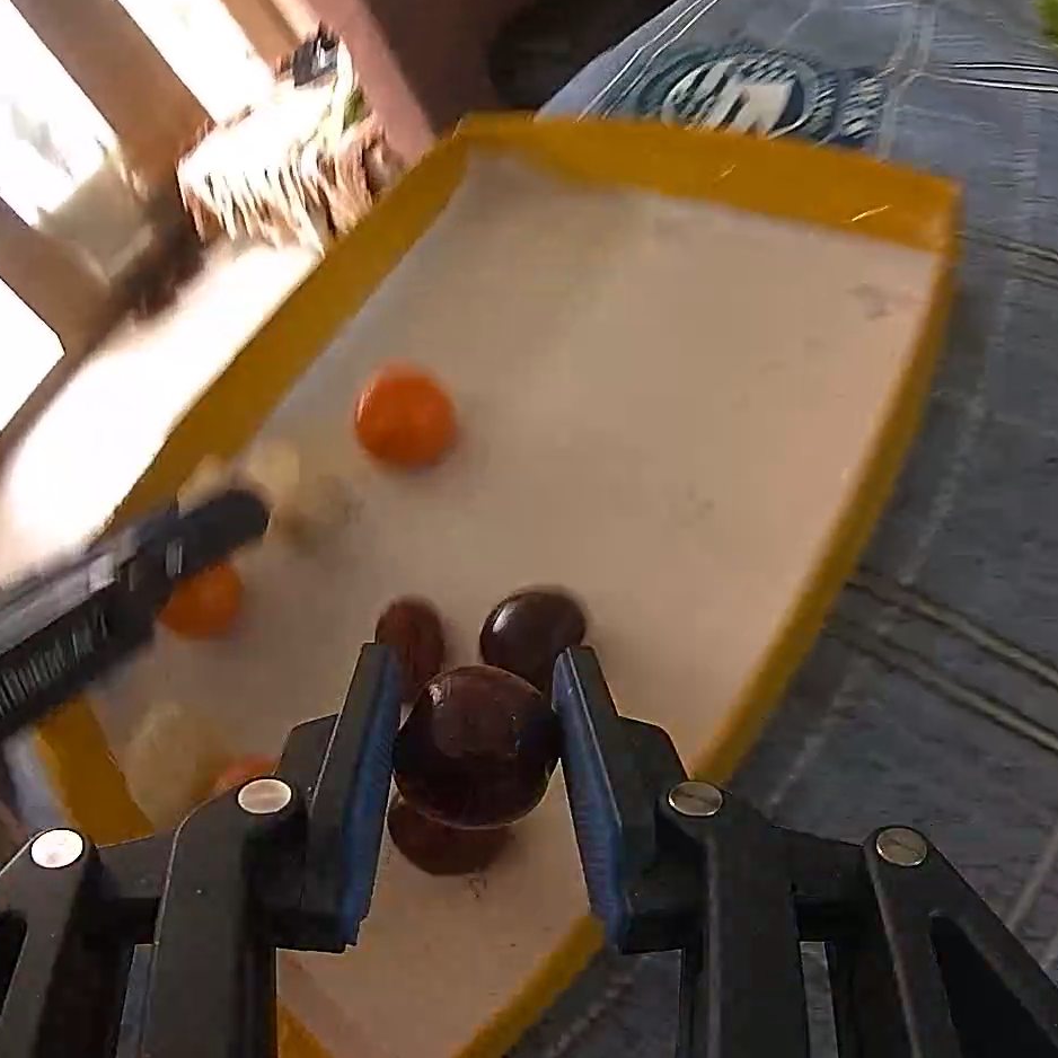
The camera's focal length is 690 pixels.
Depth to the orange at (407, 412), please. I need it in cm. 22.9 cm from the camera.
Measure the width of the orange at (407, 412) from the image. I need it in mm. Around 35 mm, I'd say.
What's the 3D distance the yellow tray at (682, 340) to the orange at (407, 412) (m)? Around 0.097 m, point to point.
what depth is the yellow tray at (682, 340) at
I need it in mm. Close to 227 mm.
